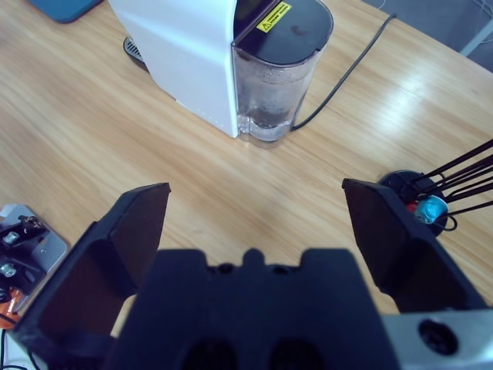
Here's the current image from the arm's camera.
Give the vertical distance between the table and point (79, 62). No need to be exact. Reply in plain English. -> Measured up from the table, point (79, 62) is at 0 inches.
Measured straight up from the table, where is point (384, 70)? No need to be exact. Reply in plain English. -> Measured up from the table, point (384, 70) is at 0 inches.
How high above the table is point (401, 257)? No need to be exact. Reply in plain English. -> Relative to the table, the height of point (401, 257) is 10 inches.
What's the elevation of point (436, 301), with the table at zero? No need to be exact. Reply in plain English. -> Measured up from the table, point (436, 301) is at 10 inches.
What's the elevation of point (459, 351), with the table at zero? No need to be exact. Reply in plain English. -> Measured up from the table, point (459, 351) is at 11 inches.
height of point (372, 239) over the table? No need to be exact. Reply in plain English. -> Measured up from the table, point (372, 239) is at 9 inches.
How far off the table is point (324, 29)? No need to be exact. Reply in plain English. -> Point (324, 29) is 7 inches above the table.
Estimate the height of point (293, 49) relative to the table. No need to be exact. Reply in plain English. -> Relative to the table, the height of point (293, 49) is 7 inches.
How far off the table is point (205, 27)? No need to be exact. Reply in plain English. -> Point (205, 27) is 7 inches above the table.
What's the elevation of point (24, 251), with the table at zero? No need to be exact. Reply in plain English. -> Relative to the table, the height of point (24, 251) is 1 inch.
